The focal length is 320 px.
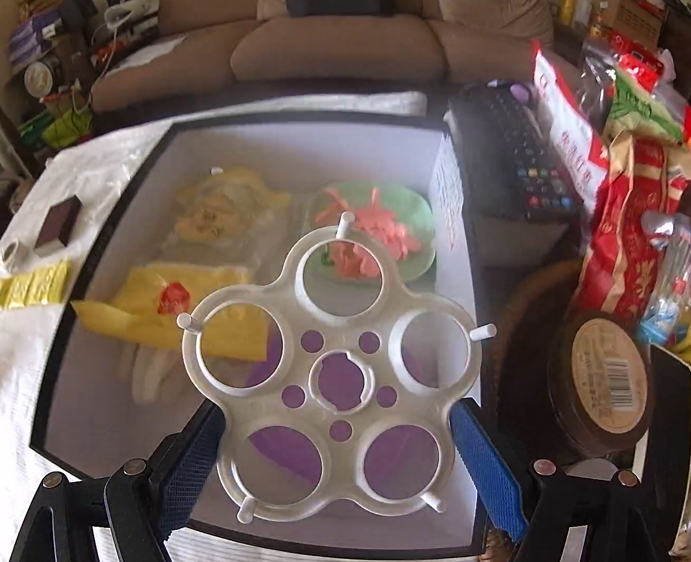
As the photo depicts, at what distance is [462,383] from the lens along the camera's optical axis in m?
0.114

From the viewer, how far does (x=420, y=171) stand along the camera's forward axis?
1.062 feet

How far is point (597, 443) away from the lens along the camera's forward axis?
12.9 cm

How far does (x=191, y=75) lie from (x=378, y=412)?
3.547 ft

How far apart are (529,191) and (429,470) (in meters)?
0.228

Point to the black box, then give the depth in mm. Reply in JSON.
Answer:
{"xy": [98, 256], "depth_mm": 203}

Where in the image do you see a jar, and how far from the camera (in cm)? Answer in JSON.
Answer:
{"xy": [603, 382], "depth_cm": 14.5}

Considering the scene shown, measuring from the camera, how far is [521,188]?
0.219 metres

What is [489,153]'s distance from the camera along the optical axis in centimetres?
24.9

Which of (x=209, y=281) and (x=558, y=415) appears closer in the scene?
(x=558, y=415)

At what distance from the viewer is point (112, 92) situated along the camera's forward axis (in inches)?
30.32

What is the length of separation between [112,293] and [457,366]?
0.910 feet

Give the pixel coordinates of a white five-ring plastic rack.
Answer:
(340,329)

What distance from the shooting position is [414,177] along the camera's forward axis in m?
0.330

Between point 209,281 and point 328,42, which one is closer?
point 209,281

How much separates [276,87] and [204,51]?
0.994ft

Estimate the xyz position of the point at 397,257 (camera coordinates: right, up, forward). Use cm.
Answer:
(4.7, 2.2, 29.0)

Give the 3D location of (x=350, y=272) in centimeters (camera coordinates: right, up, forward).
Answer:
(0.4, 0.7, 28.6)

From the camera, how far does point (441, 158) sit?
286 millimetres

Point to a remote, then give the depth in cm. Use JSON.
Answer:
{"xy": [520, 161], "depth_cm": 22.9}

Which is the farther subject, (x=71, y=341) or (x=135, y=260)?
(x=135, y=260)
